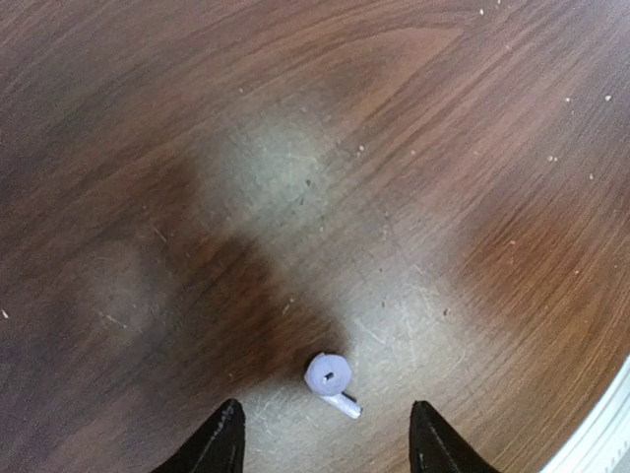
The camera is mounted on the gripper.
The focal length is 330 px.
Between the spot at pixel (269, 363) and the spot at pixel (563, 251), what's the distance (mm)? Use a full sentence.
The estimated distance from the spot at pixel (563, 251) to the spot at pixel (269, 363) is 165 mm.
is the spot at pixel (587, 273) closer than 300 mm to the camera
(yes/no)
Yes.
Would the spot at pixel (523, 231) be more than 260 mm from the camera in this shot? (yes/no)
No.
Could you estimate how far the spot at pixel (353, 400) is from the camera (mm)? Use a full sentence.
Along the camera's viewing axis, the spot at pixel (353, 400) is 131 mm out.
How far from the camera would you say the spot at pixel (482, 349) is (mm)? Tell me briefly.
The spot at pixel (482, 349) sits 143 mm from the camera.
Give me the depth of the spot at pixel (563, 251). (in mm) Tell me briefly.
The spot at pixel (563, 251) sits 153 mm from the camera.
